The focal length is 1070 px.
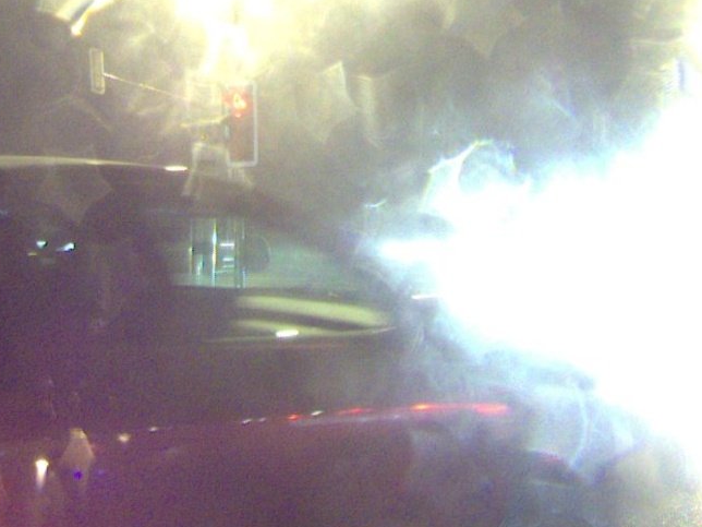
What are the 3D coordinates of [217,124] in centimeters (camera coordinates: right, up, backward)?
(-217, 216, -1715)

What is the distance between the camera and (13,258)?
8.61 feet

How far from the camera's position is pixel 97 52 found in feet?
106

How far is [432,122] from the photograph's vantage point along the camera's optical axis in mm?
49772

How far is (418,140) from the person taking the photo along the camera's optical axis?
50.5m

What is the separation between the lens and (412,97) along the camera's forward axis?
50625 mm

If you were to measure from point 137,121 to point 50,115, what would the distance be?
18.8 ft

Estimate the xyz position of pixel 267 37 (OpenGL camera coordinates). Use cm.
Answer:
(-136, 349, -1710)

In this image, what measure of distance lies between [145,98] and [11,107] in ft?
30.5

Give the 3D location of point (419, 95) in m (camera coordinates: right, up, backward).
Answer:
(2.91, 7.46, -50.33)

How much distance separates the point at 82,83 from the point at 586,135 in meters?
23.0

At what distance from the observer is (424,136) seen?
1965 inches

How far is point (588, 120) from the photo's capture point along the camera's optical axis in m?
46.6

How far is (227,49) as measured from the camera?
56.4 feet

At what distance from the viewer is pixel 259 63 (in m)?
17.3

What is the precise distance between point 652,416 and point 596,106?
39.6 m

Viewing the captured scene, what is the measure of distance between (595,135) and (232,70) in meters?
31.7
